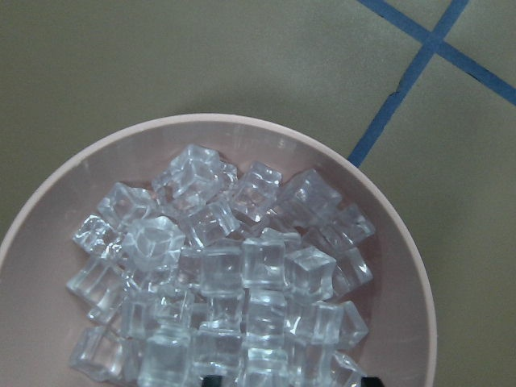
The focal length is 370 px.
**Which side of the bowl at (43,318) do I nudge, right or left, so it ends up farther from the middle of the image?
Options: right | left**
right

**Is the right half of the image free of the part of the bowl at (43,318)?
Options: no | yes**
yes

